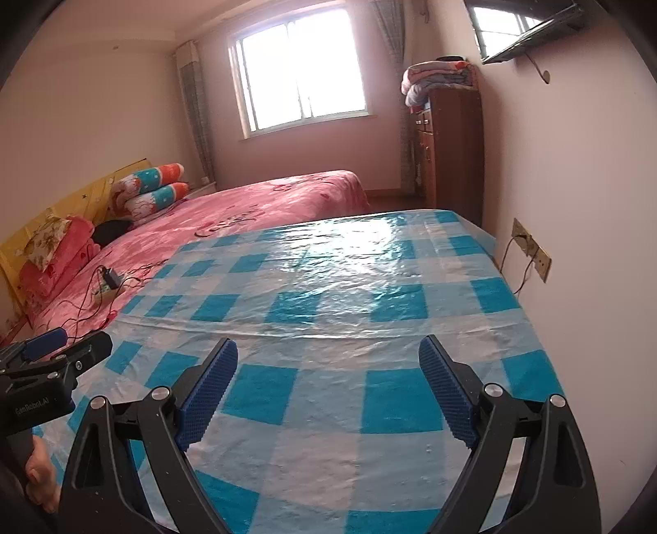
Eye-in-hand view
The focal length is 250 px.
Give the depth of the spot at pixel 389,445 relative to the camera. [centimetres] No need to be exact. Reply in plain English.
The distance from the camera to the spot at pixel 389,445 is 13 centimetres.

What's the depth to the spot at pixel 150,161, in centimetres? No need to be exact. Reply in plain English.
Relative to the camera, the spot at pixel 150,161 sits at a depth of 208 centimetres.

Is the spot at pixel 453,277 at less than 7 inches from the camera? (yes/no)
no

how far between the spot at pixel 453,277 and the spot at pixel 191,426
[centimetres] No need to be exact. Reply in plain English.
The segment joining the spot at pixel 453,277 and the spot at pixel 191,426 has a length of 29 centimetres.

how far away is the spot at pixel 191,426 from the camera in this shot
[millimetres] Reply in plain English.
The spot at pixel 191,426 is at a depth of 62 millimetres.

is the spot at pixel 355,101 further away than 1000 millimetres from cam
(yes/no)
yes

